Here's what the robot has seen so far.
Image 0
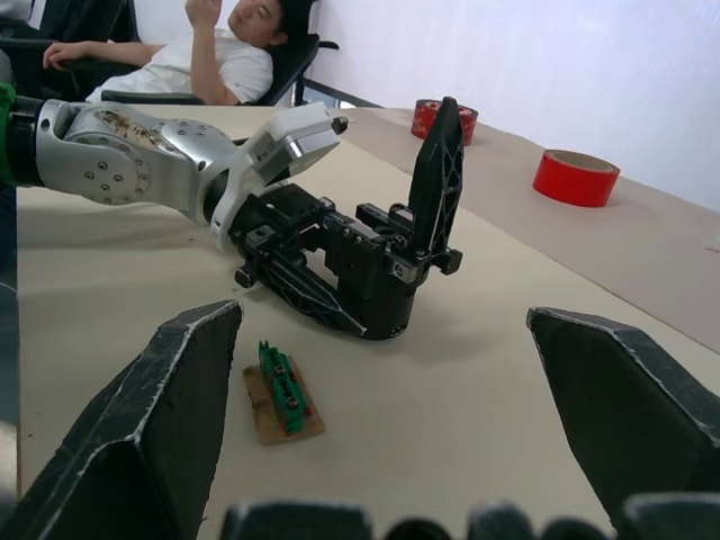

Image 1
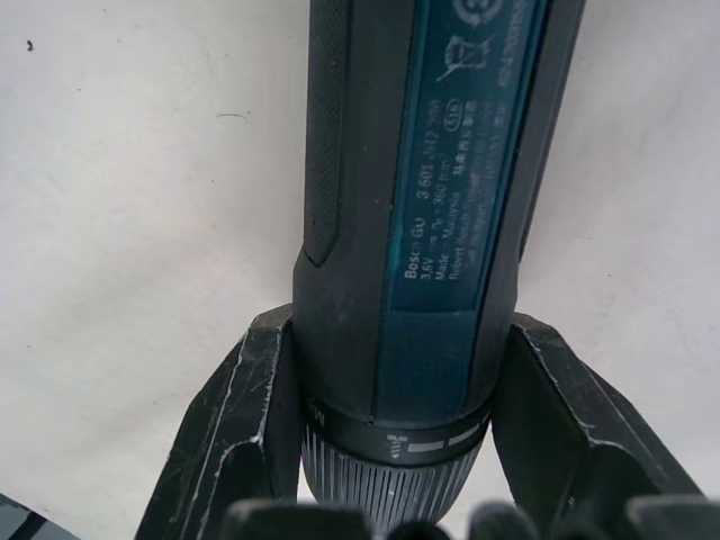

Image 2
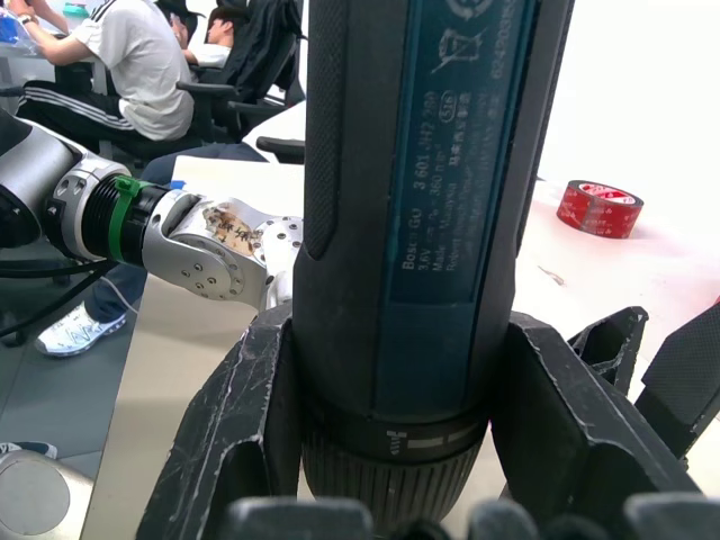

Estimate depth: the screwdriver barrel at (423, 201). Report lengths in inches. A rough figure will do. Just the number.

2

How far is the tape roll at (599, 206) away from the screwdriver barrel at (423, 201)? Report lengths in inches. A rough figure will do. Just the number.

25

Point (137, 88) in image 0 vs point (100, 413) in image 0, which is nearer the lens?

point (100, 413) in image 0

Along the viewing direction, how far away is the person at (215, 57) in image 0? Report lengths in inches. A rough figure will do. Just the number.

51

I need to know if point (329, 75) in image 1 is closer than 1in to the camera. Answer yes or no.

no

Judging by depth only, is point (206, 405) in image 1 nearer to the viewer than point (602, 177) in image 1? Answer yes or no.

yes

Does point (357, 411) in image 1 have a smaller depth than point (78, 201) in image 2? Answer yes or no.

yes

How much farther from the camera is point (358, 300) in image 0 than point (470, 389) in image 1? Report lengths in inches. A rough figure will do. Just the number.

7

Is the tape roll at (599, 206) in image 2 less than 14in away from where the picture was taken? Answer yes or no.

no

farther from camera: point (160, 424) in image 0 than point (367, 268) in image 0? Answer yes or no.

no

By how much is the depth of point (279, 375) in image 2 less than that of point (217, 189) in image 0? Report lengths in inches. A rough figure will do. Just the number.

9

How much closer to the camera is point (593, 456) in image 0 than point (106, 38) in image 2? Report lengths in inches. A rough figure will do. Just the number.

60

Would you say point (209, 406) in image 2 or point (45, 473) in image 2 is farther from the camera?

point (45, 473) in image 2

